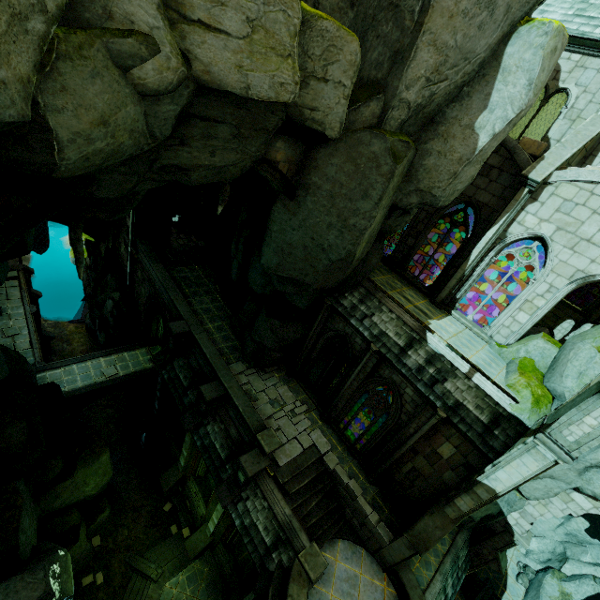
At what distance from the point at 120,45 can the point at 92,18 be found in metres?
0.40

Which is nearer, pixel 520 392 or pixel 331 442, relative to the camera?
pixel 520 392

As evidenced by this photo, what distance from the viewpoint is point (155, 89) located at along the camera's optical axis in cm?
525

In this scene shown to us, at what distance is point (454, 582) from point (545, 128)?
27891 mm

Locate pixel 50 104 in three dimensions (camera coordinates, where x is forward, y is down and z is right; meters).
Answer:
(3.71, -2.42, -3.09)

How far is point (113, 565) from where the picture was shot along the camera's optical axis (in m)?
16.5

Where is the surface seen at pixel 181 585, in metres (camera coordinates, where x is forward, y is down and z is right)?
(16.14, 15.36, -6.38)

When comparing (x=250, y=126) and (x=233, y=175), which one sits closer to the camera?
(x=250, y=126)

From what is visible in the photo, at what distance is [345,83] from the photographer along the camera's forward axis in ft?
26.4

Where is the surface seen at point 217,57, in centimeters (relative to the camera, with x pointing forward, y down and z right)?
(574, -464, -159)

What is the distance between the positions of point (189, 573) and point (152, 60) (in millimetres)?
22665

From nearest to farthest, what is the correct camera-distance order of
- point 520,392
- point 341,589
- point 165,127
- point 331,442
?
point 165,127, point 520,392, point 341,589, point 331,442

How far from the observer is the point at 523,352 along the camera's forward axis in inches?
487

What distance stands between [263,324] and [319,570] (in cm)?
1047

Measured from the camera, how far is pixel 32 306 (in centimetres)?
2359

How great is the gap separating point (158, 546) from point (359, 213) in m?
21.7

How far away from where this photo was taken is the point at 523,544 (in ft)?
44.5

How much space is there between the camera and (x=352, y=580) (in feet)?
41.0

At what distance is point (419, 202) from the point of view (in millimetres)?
11008

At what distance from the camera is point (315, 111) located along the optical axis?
8219 mm

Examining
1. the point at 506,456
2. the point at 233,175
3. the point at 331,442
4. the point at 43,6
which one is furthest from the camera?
the point at 331,442

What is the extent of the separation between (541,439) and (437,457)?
438 centimetres

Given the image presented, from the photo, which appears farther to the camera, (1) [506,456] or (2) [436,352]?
(2) [436,352]
